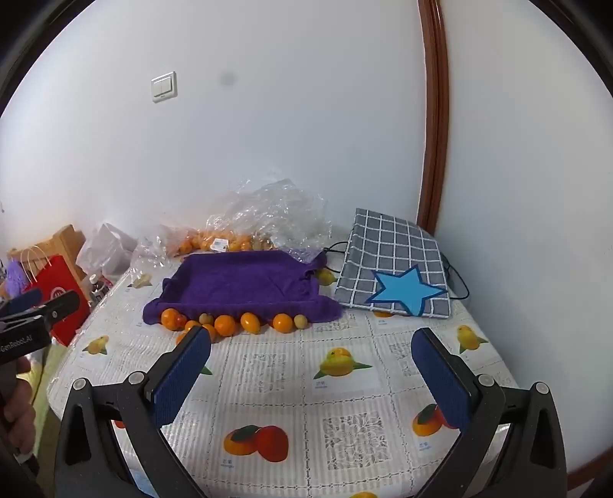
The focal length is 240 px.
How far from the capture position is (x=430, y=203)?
67.5 cm

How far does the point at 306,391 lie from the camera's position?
292 mm

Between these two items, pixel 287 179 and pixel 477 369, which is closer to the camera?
pixel 477 369

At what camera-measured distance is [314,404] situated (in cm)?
27.5

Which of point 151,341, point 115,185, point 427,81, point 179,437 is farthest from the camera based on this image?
point 115,185

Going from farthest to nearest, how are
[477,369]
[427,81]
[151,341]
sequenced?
[427,81] → [151,341] → [477,369]

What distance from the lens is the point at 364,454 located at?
0.684 feet

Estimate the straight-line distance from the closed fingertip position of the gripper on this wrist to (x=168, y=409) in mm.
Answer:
88

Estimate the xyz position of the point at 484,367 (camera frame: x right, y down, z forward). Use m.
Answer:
(0.293, 0.180, 0.287)

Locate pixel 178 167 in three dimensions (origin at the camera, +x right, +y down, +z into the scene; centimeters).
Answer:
(-41.8, -29.0, 62.0)

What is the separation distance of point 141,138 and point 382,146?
76.7cm

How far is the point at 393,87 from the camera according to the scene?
1.699ft

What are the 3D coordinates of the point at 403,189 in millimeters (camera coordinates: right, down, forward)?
(297, -228, 696)

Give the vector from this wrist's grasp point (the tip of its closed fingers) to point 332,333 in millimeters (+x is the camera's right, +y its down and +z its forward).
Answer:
(37, 90, 262)

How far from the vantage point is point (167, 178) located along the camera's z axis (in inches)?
24.92

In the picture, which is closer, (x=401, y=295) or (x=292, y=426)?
(x=292, y=426)

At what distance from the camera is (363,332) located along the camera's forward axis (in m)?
0.39

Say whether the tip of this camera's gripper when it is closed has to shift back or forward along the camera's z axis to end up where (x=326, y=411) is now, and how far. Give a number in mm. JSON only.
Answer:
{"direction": "forward", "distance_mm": 137}

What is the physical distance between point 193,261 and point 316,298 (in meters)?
0.35

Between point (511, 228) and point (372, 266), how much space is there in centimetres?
33.5

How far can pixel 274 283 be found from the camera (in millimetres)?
516

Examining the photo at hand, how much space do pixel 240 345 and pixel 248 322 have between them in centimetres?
4.3

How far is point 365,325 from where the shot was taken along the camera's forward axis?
0.40 m

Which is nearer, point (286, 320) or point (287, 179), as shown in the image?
point (286, 320)

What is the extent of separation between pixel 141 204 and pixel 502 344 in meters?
1.14

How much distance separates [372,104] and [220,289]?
0.64 meters

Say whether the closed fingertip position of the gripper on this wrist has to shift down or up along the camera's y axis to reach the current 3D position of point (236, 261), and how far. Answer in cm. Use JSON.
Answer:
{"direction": "up", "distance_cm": 3.3}
